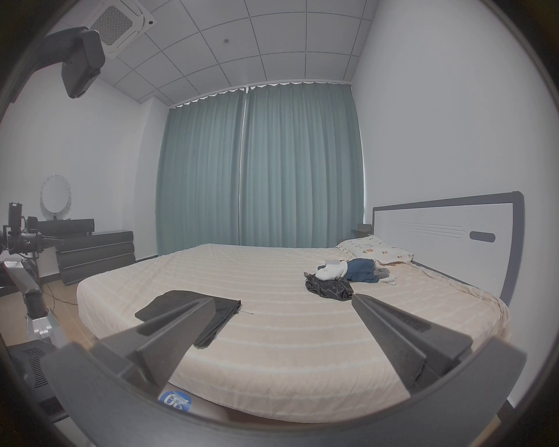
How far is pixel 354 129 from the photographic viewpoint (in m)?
1.79

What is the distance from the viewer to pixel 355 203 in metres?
1.87

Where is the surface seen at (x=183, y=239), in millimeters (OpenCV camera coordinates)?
(-1515, 247, 2159)

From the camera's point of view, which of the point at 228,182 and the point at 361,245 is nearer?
the point at 361,245

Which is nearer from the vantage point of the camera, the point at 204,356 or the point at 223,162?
the point at 204,356

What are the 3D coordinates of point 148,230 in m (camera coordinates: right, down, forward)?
(-2.194, 0.103, 2.045)

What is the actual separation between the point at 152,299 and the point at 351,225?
2.08 meters

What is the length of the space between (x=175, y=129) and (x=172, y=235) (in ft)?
6.19

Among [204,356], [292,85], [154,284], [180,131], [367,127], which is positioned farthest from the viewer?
[180,131]

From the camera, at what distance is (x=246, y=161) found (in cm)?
199.0

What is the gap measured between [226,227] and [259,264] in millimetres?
1197

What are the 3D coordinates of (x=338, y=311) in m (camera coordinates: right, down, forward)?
(0.220, 0.322, 0.490)

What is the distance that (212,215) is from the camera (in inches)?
81.98

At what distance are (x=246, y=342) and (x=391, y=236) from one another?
1389 millimetres

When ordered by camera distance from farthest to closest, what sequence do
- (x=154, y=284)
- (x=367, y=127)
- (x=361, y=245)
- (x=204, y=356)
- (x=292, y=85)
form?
1. (x=292, y=85)
2. (x=367, y=127)
3. (x=361, y=245)
4. (x=154, y=284)
5. (x=204, y=356)

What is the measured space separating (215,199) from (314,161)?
4.840 feet

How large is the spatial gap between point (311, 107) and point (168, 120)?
8.538 ft

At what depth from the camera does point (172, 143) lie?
2.12 metres

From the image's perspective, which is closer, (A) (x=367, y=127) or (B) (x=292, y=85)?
(A) (x=367, y=127)

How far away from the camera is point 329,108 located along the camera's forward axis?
71.48 inches

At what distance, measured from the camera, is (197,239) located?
6.987 feet

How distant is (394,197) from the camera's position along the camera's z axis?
116.2 centimetres

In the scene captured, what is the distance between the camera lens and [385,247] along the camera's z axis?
3.426 ft
